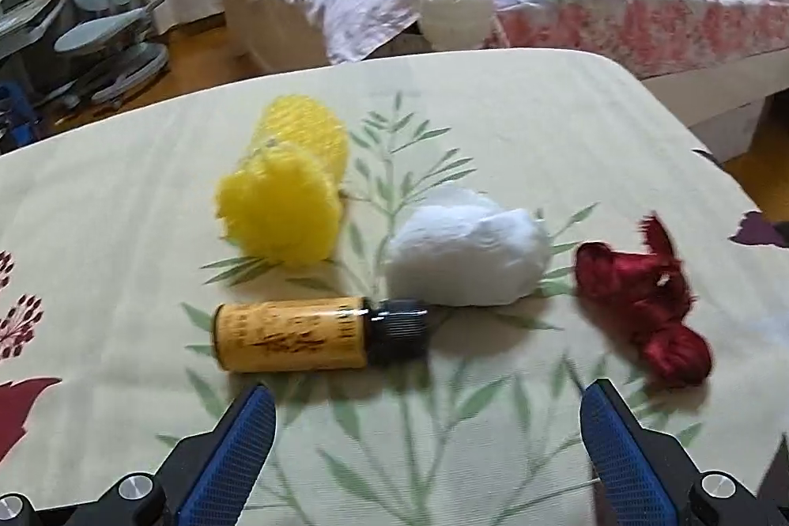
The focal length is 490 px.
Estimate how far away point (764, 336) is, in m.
0.168
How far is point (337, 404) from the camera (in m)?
0.154
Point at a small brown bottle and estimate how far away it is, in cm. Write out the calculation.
Position in the image: (315, 332)
Opposite edges: (318, 299), (321, 369)
Span in pixels = sqrt((321 - 318)^2 + (369 - 299)^2) = 70 px
Real span: about 2.2 cm
Distance = focal length * real span / span in pixels = 490 * 2.2 / 70 = 15.4 cm
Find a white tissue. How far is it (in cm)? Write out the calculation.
Position in the image: (465, 250)
Opposite edges: (393, 236), (548, 262)
Span in pixels = sqrt((548 - 393)^2 + (262 - 236)^2) = 157 px
Real span: about 5.4 cm
Distance = focal length * real span / span in pixels = 490 * 5.4 / 157 = 16.9 cm
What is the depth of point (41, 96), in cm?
188.4
